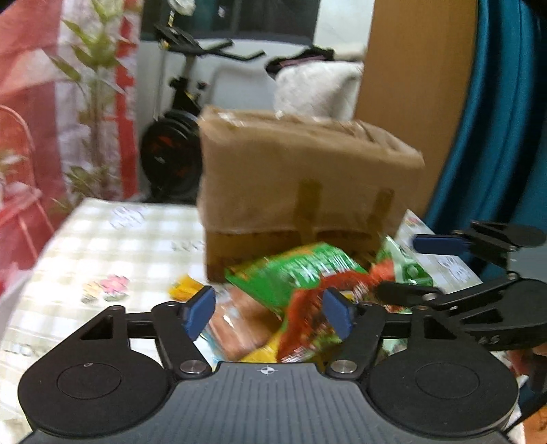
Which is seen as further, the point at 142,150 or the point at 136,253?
the point at 142,150

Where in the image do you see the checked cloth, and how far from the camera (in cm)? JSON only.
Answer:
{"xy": [113, 246], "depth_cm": 37.4}

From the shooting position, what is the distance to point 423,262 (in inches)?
18.32

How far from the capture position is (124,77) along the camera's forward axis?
78.7 cm

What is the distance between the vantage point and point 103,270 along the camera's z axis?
1.056ft

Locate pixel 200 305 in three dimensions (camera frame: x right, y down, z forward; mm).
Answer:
(-34, 34, 112)

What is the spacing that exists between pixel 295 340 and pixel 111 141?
1073 mm

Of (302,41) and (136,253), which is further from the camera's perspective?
(302,41)

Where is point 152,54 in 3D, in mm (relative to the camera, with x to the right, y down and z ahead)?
(-737, -1090, 1159)

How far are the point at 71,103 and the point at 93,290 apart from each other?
0.760 m

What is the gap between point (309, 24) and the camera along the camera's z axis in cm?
109.5

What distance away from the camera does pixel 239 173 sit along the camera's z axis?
0.258 meters

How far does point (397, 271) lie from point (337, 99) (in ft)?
2.503

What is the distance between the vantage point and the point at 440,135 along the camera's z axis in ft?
1.996

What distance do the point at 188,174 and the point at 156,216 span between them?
0.836 meters

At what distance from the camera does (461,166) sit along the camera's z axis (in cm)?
60.7

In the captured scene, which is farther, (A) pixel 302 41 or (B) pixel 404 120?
(A) pixel 302 41

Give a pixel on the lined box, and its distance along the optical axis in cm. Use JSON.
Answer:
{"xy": [308, 184], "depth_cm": 28.0}

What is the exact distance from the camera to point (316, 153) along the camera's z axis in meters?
0.261
